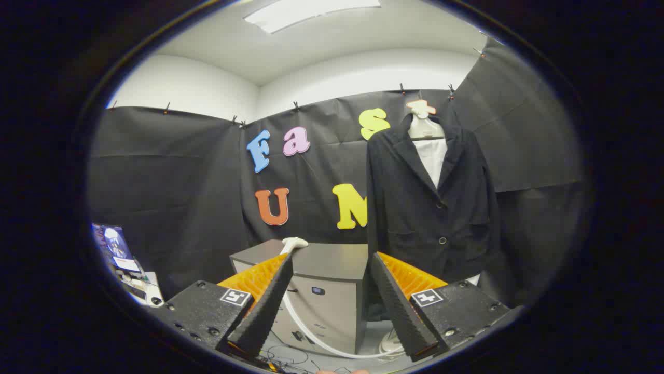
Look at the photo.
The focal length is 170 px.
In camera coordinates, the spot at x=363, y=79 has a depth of 43 inches.
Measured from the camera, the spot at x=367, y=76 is 42 inches away.
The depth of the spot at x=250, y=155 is 46 inches.
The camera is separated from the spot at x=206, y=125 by 35 inches.
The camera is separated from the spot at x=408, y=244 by 17 inches.
